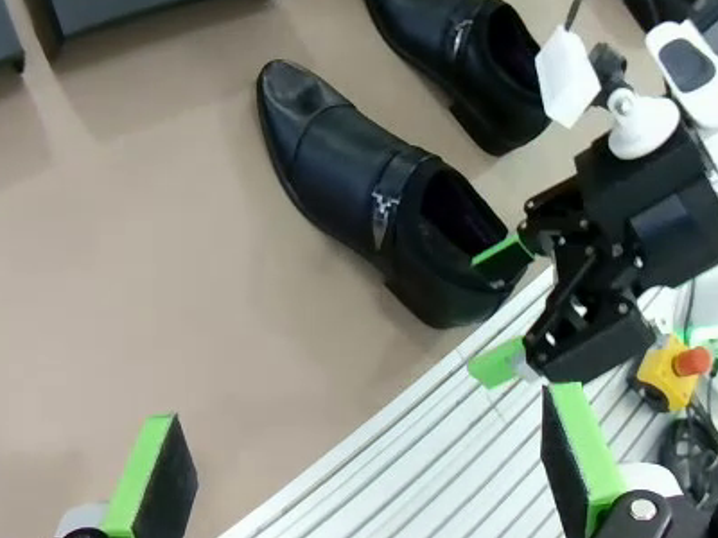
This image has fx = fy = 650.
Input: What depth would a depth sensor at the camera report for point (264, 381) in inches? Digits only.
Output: 18.9
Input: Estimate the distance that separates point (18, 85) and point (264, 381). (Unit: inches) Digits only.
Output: 11.9
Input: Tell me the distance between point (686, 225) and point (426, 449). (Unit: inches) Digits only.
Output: 17.3
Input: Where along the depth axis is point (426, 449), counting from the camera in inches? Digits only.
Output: 26.6
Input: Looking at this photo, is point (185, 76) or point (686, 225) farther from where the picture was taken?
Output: point (185, 76)
